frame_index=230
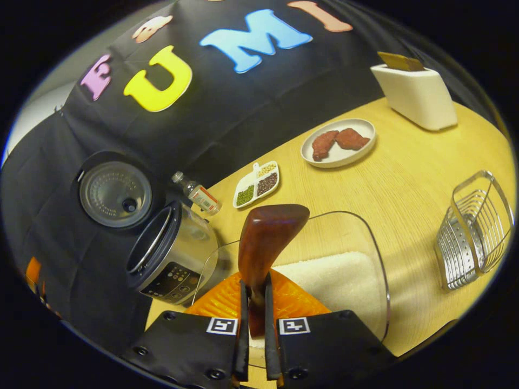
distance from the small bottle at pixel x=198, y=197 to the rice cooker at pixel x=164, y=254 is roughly 318 mm
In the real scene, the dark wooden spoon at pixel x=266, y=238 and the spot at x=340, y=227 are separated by 218 mm, point to point.
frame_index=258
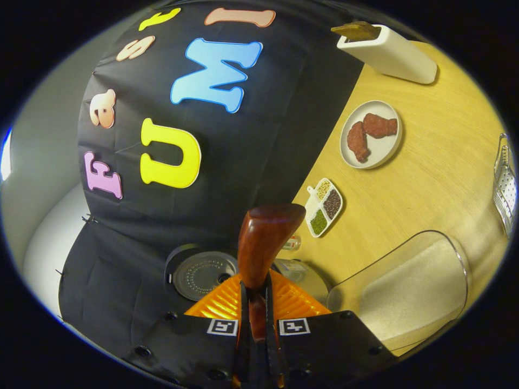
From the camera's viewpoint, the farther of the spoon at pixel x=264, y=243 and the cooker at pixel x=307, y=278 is the cooker.
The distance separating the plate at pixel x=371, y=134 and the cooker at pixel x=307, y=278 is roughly 412 mm.
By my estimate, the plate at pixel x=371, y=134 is 337 mm from the camera.
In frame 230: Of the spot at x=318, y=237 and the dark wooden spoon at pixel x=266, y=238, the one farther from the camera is the spot at x=318, y=237.
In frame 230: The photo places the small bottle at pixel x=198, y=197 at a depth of 535 mm.
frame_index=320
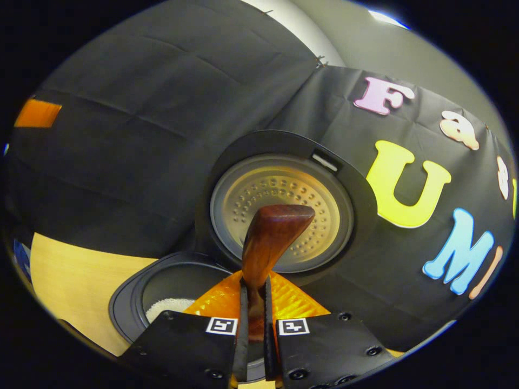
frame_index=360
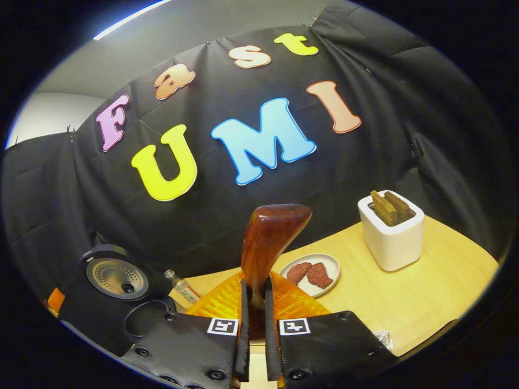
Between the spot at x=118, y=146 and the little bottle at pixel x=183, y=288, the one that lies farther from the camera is the spot at x=118, y=146.
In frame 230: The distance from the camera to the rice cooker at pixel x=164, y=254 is 236 mm.
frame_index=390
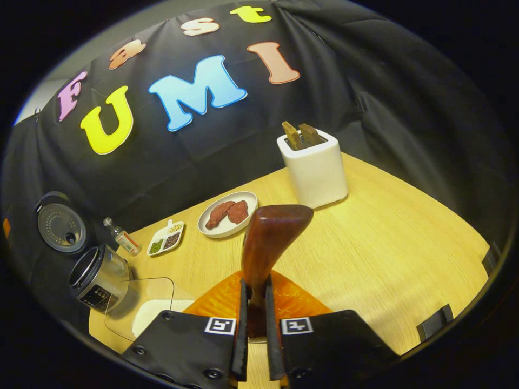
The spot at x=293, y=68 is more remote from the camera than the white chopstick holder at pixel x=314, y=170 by 282 mm.
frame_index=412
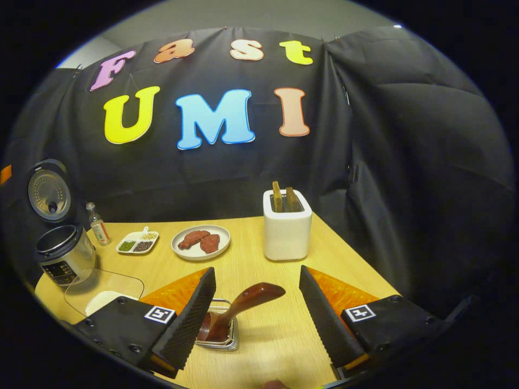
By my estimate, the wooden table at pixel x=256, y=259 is 453 mm from the camera.
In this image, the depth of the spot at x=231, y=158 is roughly 792 mm.
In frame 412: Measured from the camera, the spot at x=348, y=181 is 869 mm away.
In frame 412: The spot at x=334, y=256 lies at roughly 425 mm from the camera.
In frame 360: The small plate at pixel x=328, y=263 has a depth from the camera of 472 mm.
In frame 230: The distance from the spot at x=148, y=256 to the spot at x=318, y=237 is 294 mm.
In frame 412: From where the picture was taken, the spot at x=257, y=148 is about 808 mm away.
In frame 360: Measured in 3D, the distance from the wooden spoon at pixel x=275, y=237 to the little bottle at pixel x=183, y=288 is 619 mm.
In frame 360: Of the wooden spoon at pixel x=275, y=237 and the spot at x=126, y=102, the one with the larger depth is the spot at x=126, y=102.
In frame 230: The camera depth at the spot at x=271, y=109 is 605 mm.
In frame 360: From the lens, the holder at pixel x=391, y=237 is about 283 mm away.
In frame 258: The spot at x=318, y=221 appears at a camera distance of 514 mm.
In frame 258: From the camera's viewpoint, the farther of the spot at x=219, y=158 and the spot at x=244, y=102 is the spot at x=219, y=158.
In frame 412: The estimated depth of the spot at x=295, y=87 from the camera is 762 mm.
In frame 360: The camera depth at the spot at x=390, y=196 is 364 mm.
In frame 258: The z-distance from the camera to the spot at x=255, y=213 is 88 mm.
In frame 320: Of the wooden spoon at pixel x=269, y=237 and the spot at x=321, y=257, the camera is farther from the spot at x=321, y=257.
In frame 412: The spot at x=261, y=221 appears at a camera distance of 681 mm.
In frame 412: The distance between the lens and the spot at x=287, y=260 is 437 mm.
